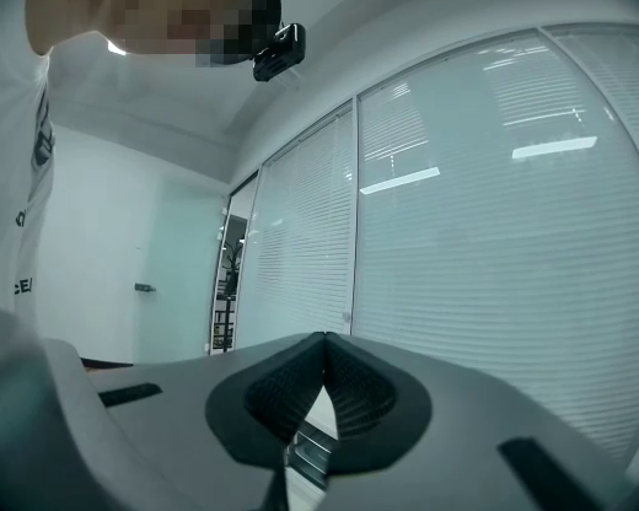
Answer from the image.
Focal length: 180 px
### What is the depth value of the surface at 455,302?
44.7 cm.

### Is the surface at 211,345 nearer than 100 cm to the camera or not?
No.

### How big is the depth gap between the surface at 208,155 and the surface at 279,258?
100.0 cm.

### Given 93 cm, is the surface at 418,347 nearer the camera than that?
Yes.

### I want to know how far the surface at 471,140 is from the camera.
44.8 cm.

### Quick one: depth of the surface at 435,206?
52.9 cm.

